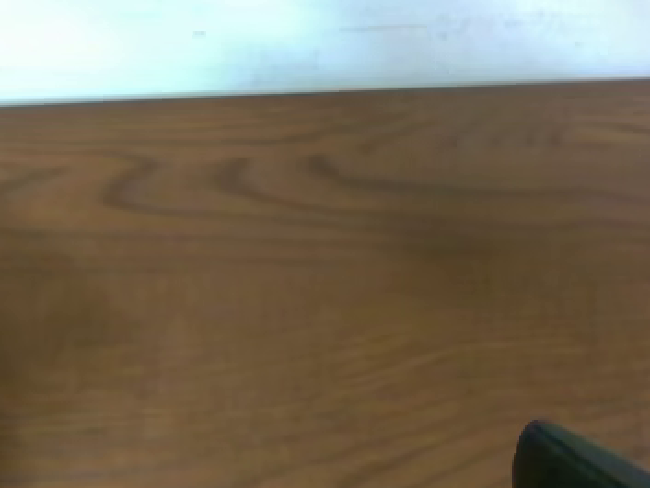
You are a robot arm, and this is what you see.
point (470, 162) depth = 514 millimeters.
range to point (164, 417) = 392 millimeters.
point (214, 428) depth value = 394 millimeters.
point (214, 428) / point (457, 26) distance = 363 millimeters.
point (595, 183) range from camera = 523 millimeters.
